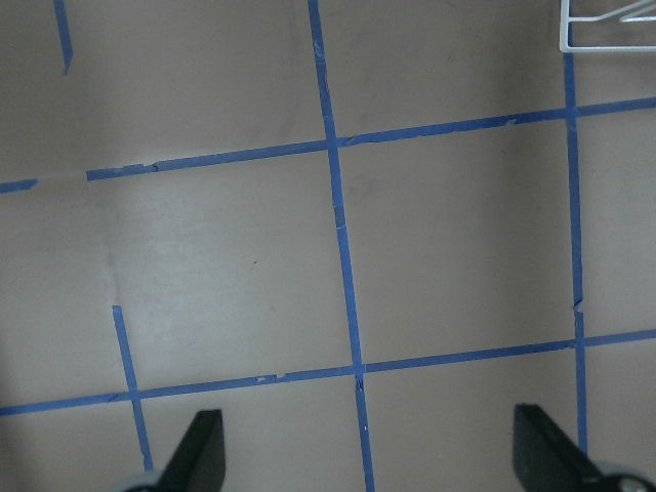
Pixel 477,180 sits 48.0 cm from the camera.
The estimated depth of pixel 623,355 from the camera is 50.9 cm.
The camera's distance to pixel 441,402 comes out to 52.0 cm.
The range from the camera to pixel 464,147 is 47.4 cm.
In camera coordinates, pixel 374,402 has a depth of 52.0 cm.
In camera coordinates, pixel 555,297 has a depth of 49.9 cm.
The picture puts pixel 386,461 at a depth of 53.2 cm.
